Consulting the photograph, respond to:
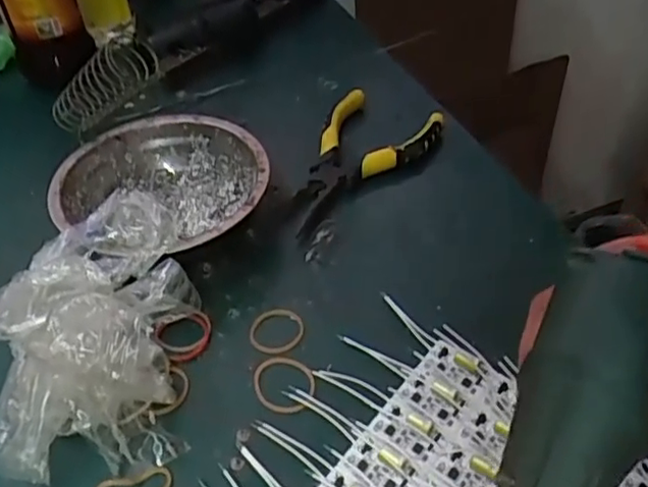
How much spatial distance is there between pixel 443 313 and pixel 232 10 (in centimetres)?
27.6

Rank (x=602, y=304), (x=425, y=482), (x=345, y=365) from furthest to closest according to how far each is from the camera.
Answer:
(x=345, y=365), (x=425, y=482), (x=602, y=304)

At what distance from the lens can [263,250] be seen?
1.251ft

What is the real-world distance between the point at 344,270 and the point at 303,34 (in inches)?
9.15

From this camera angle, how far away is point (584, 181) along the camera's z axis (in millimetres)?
1058

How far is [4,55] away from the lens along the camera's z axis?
1.655 feet

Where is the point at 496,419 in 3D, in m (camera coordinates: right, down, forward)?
(0.083, 0.085, 0.293)

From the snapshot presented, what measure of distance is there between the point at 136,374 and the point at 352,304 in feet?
0.408

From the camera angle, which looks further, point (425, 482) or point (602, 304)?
point (425, 482)

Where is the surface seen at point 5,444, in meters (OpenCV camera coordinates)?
(-0.137, 0.087, 0.266)

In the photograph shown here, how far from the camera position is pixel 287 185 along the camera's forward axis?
16.12 inches

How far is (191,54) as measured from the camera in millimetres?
485

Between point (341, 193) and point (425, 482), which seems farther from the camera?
point (341, 193)

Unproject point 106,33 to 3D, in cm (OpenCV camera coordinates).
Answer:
(-18.7, -18.1, 53.5)

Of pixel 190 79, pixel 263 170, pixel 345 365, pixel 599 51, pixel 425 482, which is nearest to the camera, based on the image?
pixel 425 482

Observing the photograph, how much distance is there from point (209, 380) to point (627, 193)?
101.5 cm

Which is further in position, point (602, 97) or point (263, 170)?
point (602, 97)

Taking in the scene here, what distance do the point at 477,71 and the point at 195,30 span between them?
1.557 feet

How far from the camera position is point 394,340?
327mm

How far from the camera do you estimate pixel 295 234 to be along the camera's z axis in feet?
1.252

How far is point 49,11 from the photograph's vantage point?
0.455 metres

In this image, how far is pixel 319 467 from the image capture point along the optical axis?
0.282m

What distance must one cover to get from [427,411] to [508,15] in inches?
24.12
